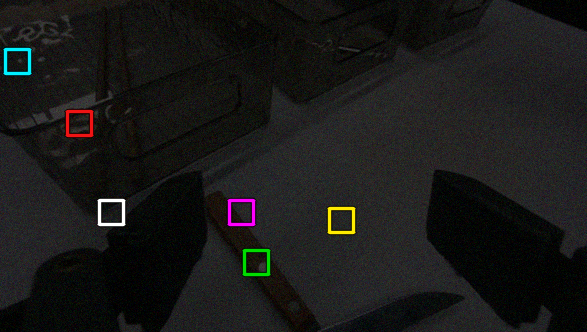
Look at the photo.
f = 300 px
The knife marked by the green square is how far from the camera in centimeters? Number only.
17.2
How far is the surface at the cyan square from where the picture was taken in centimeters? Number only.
27.2
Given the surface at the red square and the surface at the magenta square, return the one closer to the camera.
surface at the red square
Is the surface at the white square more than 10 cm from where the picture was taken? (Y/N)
Y.
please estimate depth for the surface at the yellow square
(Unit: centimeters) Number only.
20.5
